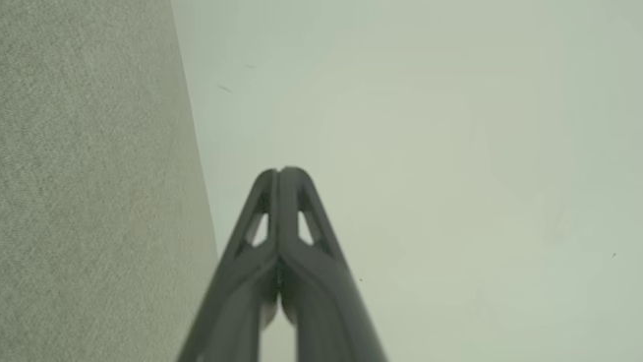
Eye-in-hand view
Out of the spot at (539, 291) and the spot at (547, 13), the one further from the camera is the spot at (539, 291).
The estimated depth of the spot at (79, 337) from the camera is 0.251 m.
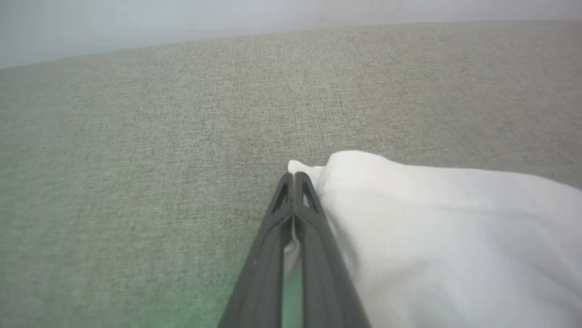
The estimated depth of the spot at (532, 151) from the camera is 0.092 m.
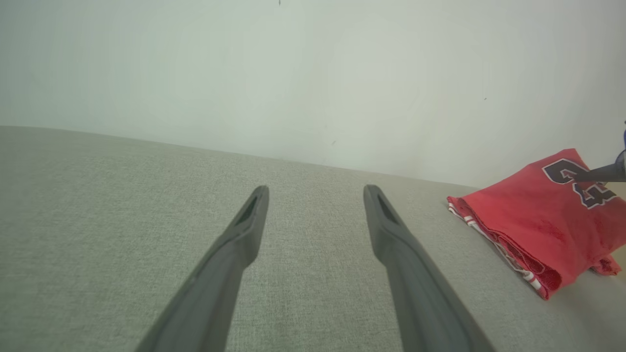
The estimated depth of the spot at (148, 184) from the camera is 0.254 m.
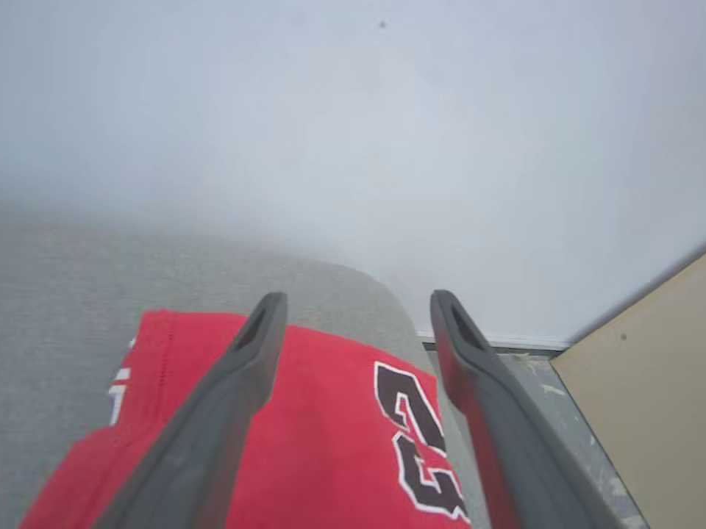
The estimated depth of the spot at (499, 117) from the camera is 0.444 m.
